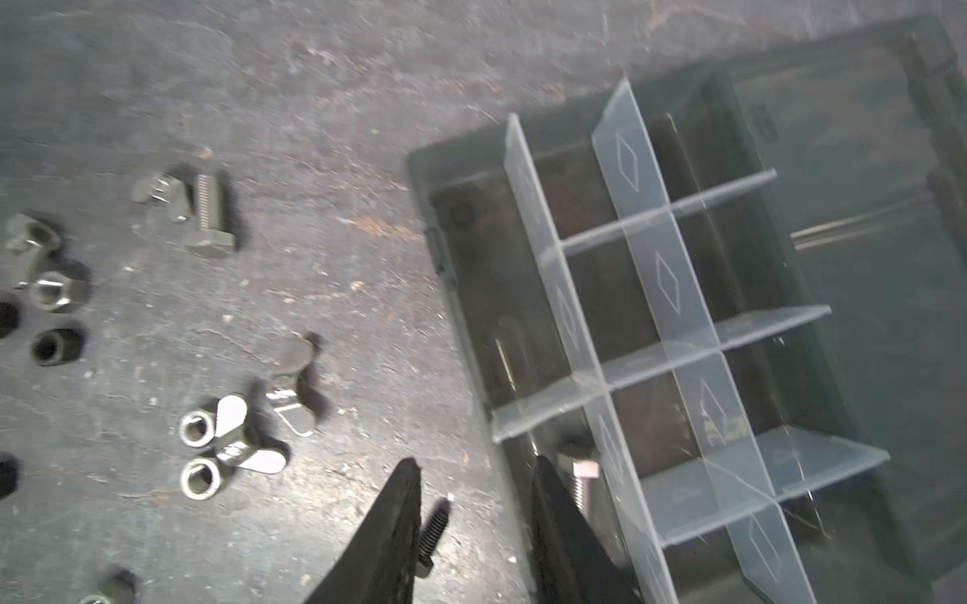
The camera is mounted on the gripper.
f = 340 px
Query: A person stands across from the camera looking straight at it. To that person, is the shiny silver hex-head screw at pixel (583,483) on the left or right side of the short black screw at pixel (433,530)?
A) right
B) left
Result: B
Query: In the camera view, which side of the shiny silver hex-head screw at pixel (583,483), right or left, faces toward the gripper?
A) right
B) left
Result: B
